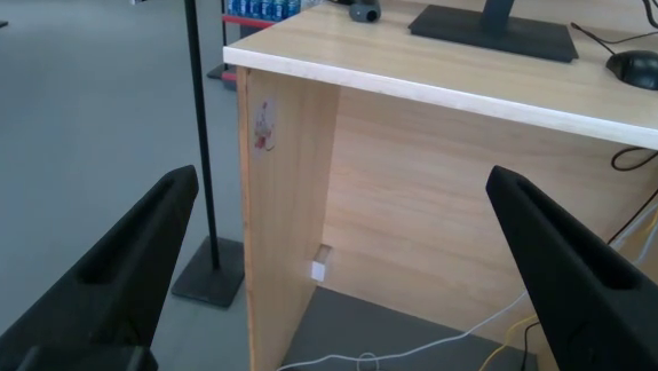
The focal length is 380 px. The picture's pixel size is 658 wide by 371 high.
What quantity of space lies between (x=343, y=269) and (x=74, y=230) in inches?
43.44

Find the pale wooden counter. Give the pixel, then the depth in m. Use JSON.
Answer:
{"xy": [468, 72], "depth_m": 0.427}

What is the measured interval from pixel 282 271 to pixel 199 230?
73.4 centimetres

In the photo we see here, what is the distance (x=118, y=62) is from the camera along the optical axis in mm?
2557

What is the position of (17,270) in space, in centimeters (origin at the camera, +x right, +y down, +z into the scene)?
(-113.0, 30.9, 129.6)

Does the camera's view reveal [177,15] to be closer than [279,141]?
No

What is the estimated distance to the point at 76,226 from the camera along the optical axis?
58.02 inches

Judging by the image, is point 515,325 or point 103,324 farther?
point 515,325

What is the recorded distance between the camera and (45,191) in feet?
5.289

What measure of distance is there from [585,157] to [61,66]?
2995 mm

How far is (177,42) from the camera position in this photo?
9.333ft

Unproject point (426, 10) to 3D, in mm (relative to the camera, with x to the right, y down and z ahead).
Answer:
(164, -294, 636)

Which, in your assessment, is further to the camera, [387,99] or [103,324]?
[387,99]

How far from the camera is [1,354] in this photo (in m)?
0.062

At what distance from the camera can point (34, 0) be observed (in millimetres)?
3341

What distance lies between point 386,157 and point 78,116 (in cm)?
193.8

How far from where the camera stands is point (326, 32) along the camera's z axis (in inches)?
20.13

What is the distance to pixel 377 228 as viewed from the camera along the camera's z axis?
3.638 feet
